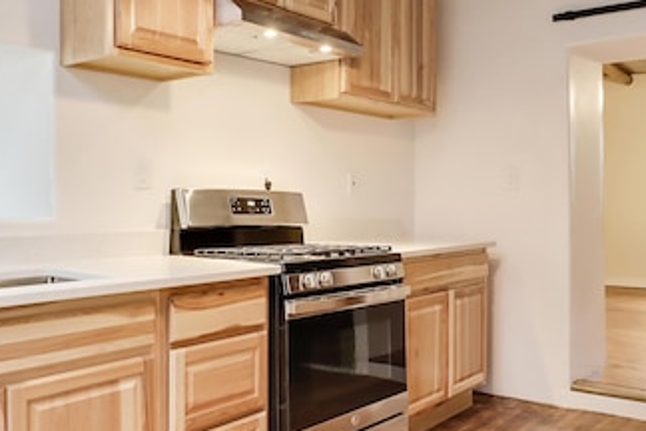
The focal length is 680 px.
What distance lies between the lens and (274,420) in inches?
93.3

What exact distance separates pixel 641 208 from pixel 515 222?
4.94 metres

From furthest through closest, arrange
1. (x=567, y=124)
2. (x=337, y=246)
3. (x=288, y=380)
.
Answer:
(x=567, y=124) > (x=337, y=246) > (x=288, y=380)

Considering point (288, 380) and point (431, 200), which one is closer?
point (288, 380)

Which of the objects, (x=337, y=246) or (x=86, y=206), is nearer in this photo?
(x=86, y=206)

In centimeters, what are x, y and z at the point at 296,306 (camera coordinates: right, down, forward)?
(-9, 32, 238)

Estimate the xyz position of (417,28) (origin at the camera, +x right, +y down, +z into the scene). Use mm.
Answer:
(523, -1022, 3677)

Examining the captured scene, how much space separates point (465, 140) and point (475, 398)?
1.50m

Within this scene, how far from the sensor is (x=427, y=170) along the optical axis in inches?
165

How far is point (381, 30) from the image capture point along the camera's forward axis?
3.41 m

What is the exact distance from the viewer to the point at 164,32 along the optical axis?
238cm

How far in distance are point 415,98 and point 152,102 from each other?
1.52m

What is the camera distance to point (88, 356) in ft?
6.03

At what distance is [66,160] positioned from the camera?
97.8 inches

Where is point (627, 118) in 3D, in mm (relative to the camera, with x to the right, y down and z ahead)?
(3671, -1165, 7977)

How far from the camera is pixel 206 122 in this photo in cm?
298

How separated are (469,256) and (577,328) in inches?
33.0

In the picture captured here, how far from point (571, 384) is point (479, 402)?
1.67 feet

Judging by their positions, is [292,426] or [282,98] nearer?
[292,426]

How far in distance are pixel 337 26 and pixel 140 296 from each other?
1674 millimetres

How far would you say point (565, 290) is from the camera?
11.9 feet

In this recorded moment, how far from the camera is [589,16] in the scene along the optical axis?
11.5ft

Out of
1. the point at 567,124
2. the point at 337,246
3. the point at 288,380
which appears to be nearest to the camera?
the point at 288,380
